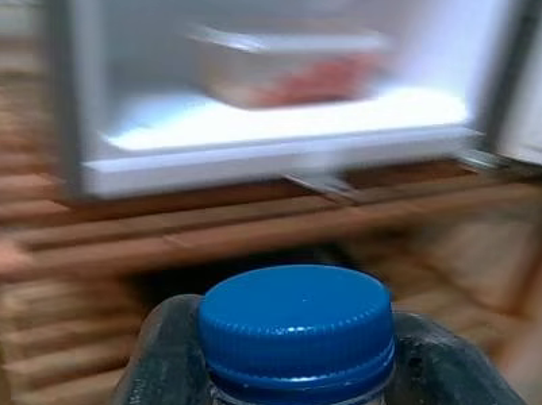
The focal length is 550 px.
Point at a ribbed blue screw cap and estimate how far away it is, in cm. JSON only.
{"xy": [298, 326], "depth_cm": 7.0}
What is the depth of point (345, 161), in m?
0.456
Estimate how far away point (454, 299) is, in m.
0.675
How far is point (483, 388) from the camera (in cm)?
6.7
